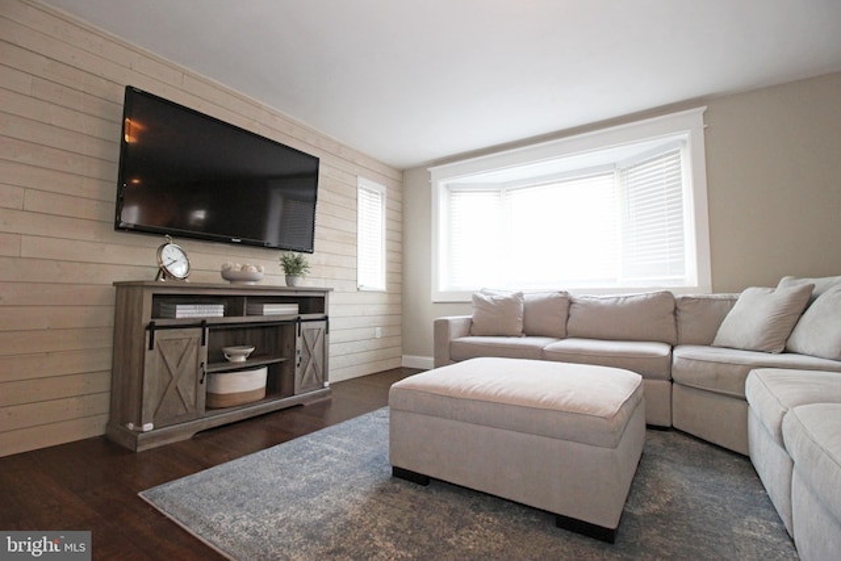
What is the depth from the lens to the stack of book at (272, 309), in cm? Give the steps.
Edges: (247, 309), (299, 309)
Physical size parallel to the image plane: about 37.3 cm
Apparent size = 299 - 247 = 52 px
Focal length: about 370 px
Distance = focal length * physical size / apparent size = 370 * 37.3 / 52 = 265.4 cm
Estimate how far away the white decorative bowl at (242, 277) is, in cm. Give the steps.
Edges: (220, 275), (262, 278)
Physical size parallel to the image plane: about 29.2 cm
Apparent size = sqrt((262 - 220)^2 + (278 - 275)^2) = 42 px
Distance = focal length * physical size / apparent size = 370 * 29.2 / 42 = 257.2 cm
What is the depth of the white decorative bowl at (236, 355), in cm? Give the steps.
Edges: (222, 349), (254, 349)
Physical size parallel to the image plane: about 22.0 cm
Apparent size = 254 - 222 = 32 px
Distance = focal length * physical size / apparent size = 370 * 22.0 / 32 = 254.4 cm
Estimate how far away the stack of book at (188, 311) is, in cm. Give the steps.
Edges: (159, 310), (224, 311)
Physical size parallel to the image plane: about 38.6 cm
Apparent size = sqrt((224 - 159)^2 + (311 - 310)^2) = 65 px
Distance = focal length * physical size / apparent size = 370 * 38.6 / 65 = 219.7 cm
